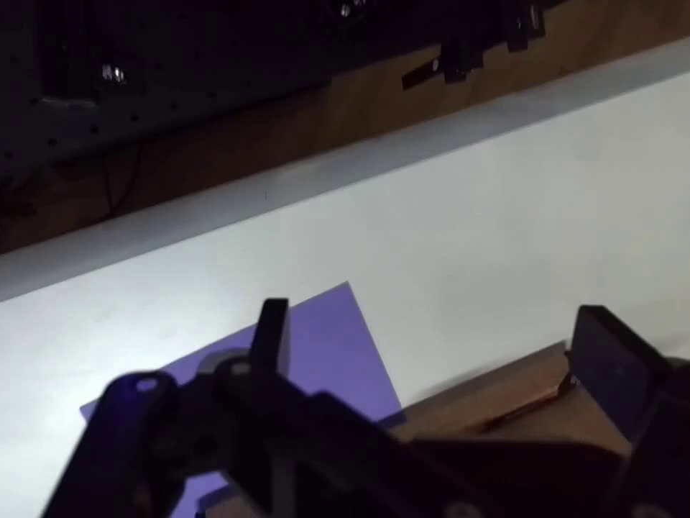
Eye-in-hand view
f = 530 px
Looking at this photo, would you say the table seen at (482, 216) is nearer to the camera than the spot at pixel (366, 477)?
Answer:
no
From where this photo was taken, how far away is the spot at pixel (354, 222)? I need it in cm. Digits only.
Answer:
48.8
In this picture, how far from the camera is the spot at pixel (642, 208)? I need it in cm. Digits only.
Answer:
57.5
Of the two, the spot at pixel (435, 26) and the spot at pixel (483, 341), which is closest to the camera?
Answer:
spot at pixel (435, 26)
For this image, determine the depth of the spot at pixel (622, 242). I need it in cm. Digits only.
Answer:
57.5
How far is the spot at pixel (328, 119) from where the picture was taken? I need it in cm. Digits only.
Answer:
112.9
